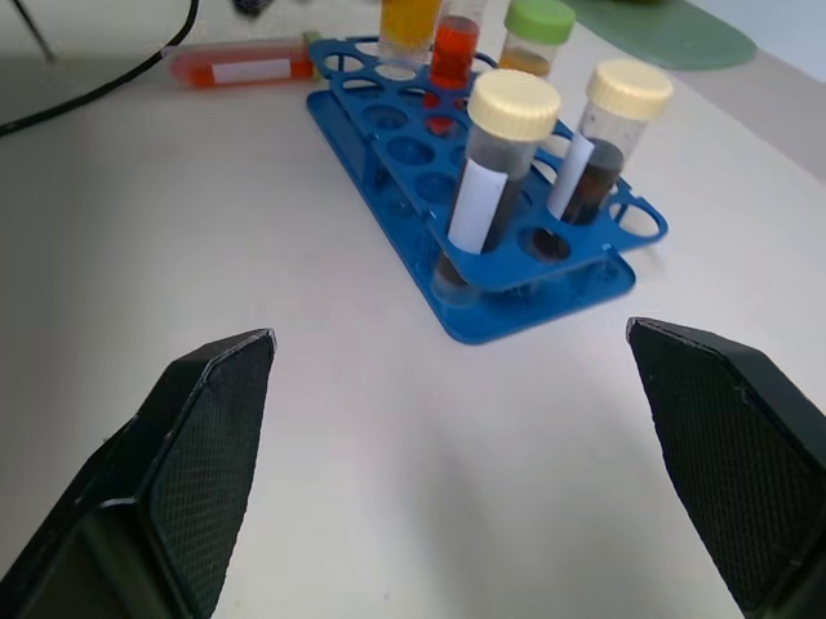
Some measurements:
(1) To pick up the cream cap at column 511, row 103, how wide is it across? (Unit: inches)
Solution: roughly 1.3 in
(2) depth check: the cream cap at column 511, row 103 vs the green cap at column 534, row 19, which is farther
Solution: The green cap is farther.
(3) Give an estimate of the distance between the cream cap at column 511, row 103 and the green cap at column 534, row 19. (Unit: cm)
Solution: The distance is about 9.4 cm.
